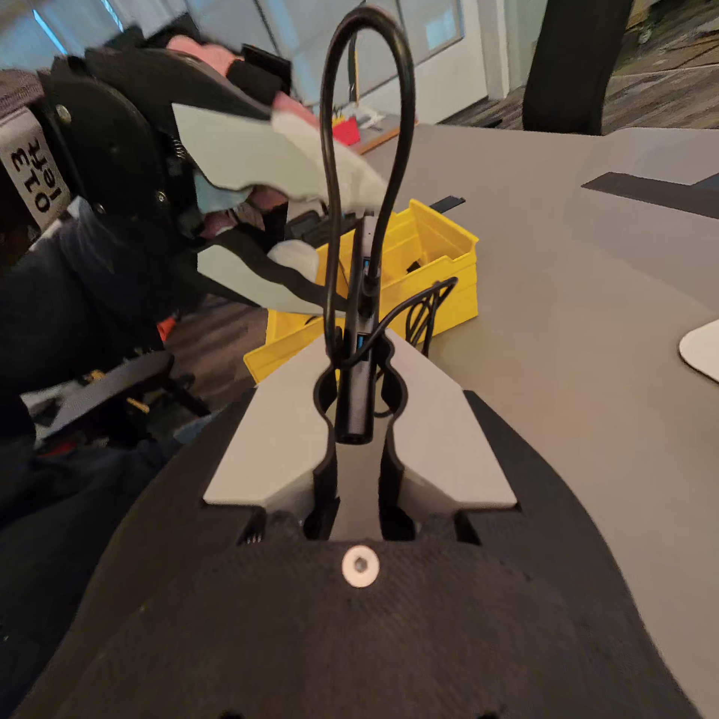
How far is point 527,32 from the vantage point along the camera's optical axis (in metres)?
3.686

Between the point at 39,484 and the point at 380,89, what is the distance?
5.334m

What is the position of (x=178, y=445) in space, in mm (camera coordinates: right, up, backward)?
(-242, -115, -404)

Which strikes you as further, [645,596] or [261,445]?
[645,596]

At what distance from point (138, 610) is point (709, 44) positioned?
4.529 metres

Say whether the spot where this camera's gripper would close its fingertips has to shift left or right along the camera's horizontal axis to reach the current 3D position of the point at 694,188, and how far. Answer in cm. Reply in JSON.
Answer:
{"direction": "right", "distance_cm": 42.0}

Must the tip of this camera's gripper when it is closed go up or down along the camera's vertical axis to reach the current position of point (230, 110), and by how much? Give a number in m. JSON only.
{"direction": "up", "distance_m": 0.078}

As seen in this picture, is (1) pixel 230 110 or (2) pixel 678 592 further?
(2) pixel 678 592

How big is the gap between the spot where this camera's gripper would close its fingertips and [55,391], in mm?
1545

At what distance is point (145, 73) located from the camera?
11.1 cm

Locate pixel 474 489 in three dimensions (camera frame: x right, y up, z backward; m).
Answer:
(0.025, -0.028, -0.066)

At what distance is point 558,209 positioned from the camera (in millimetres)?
475

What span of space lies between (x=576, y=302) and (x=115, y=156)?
39.9 centimetres

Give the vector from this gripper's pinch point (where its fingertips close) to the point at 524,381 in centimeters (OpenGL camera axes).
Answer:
(15.9, -3.6, -13.8)

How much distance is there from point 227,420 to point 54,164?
15.3 centimetres

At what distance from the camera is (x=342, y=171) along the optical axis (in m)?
0.120

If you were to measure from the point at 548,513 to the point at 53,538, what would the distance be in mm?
330

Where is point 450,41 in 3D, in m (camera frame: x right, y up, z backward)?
(1.176, 4.126, -3.908)

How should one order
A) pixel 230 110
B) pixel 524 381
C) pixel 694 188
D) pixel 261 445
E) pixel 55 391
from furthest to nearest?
pixel 55 391
pixel 694 188
pixel 524 381
pixel 230 110
pixel 261 445

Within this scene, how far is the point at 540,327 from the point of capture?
0.327 meters

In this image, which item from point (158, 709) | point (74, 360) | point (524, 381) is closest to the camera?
point (158, 709)

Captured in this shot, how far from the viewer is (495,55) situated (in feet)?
12.557

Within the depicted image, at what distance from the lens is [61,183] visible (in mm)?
140

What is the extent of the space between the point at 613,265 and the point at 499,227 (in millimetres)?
204

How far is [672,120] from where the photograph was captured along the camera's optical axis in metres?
1.859

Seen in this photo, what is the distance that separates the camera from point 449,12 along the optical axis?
12.286ft

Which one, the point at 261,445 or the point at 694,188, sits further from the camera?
the point at 694,188
